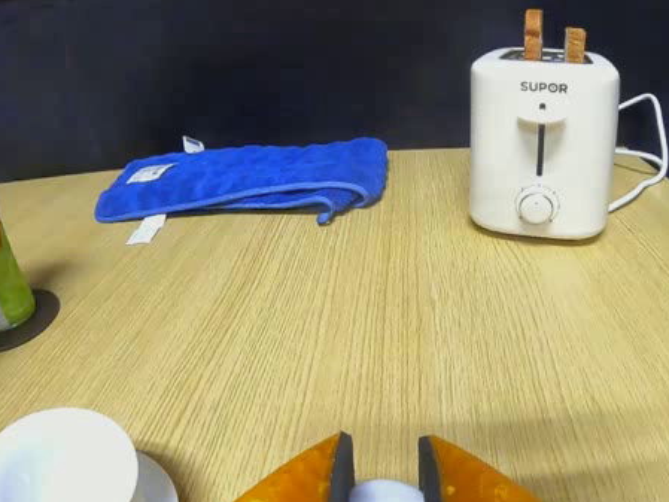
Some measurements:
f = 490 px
Kindly provide the distance between the open white teacup located at (55,474) and the coaster located at (17,335). Report lengths in cm. Number only.
22.8
The white toaster located at (540,142) vs the folded blue cloth located at (242,182): is the first one nearer the camera?
yes
Let me know how far beyond the open white teacup located at (55,474) the coaster located at (17,335) sits along the viewing direction. Report lengths in cm. Number only.
17.3
What's the camera depth reading for the wooden table located at (555,373)? Report lengths in cm. Number only.
24.5
As seen in the photo, which lies farther from the camera: the spot at pixel (453,325) or the spot at pixel (392,465)?
spot at pixel (453,325)
Give the depth of the spot at pixel (590,33) relative to the camera. Report lengths in cm. Number only.
46.4
Please compute the straight-line distance between the white toaster located at (540,142) and the wooden table located at (555,373). Report lengths in cm. Number only.
20.4
Check which of the spot at pixel (261,318) and the spot at pixel (374,399) is farther from the camera.
spot at pixel (261,318)
